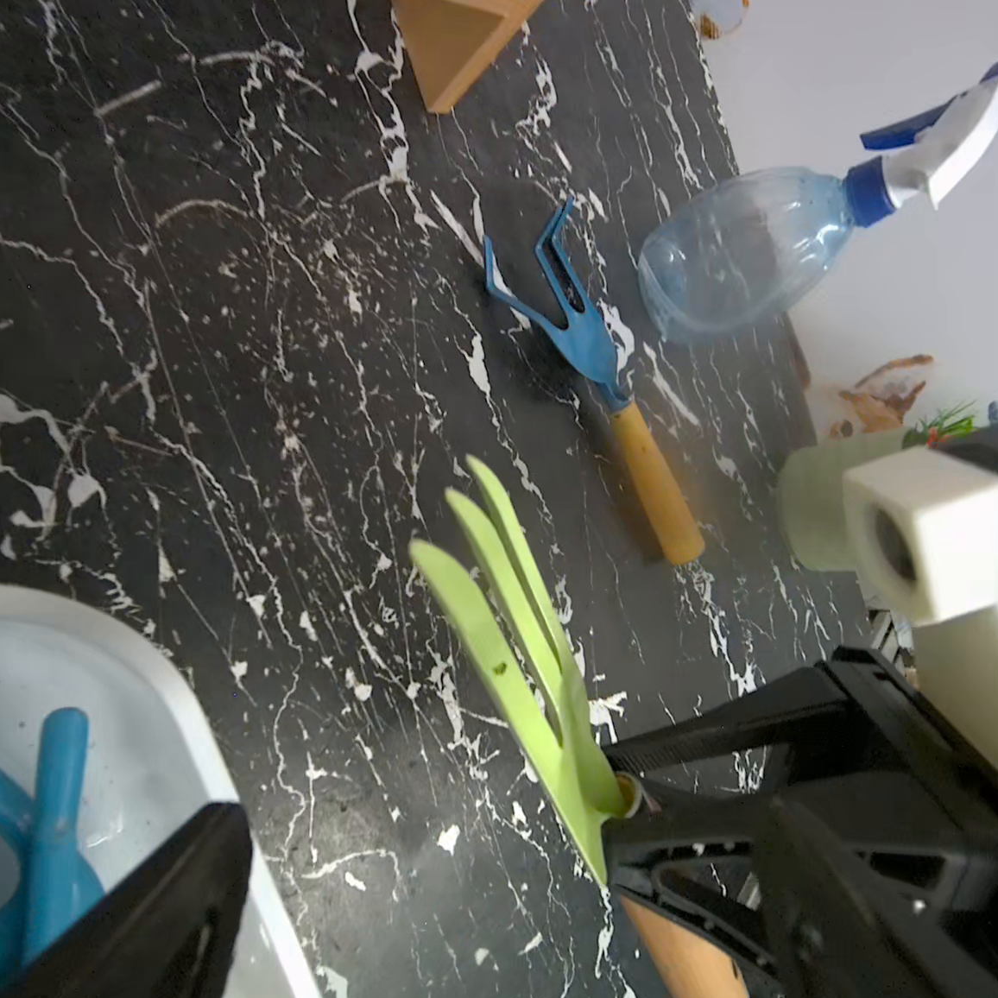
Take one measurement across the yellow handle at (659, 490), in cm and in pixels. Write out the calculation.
Real span ≈ 9.5 cm
Edges: (623, 408), (690, 560)
Apparent span = √((690 - 623)² + (560 - 408)²) = 166 px
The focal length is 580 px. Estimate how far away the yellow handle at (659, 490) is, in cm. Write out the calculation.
Distance from the camera = focal length × real span / apparent span = 580 × 9.5 / 166 = 33.2 cm
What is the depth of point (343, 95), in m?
0.256
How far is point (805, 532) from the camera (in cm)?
45.3
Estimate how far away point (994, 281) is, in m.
0.469
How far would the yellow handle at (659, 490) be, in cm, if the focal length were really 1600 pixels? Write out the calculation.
Distance from the camera = focal length × real span / apparent span = 1600 × 9.5 / 166 = 91.6 cm
